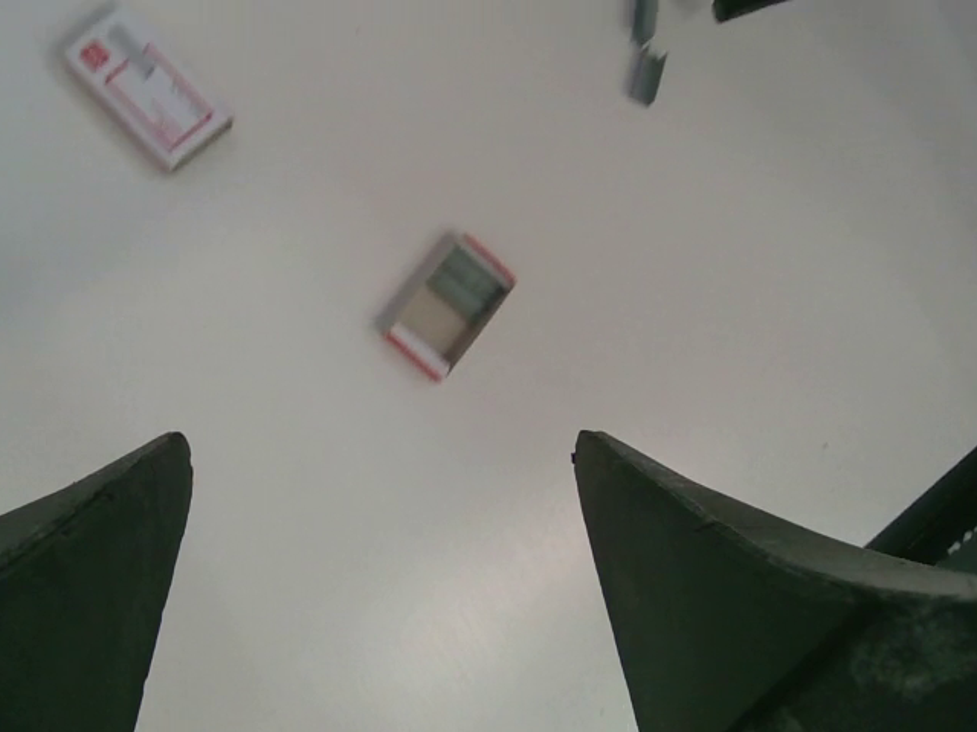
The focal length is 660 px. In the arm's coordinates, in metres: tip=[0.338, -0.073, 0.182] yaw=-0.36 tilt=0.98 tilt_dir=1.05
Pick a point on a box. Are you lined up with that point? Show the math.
Box: pixel (122, 64)
Spot straight below the gripper: (297, 436)
Gap right in the picture ≈ -0.082 m
Gap up in the picture ≈ 0.168 m
Picture right, in the arm's axes = (cos(yaw), sin(yaw)) = (cos(-0.36), sin(-0.36)) = (0.936, -0.352)
Picture up, in the arm's axes = (-sin(yaw), cos(yaw)) = (0.352, 0.936)
Move = gap right × picture right + gap up × picture up = -0.082 × (0.936, -0.352) + 0.168 × (0.352, 0.936) = (-0.018, 0.186) m
Goal = tip + move = (0.338, -0.073) + (-0.018, 0.186) = (0.320, 0.113) m
Length of the move = √((-0.018)² + 0.186²) = 0.187 m
Lined up (within 0.02 m)? 0.187 ≥ 0.02, so no
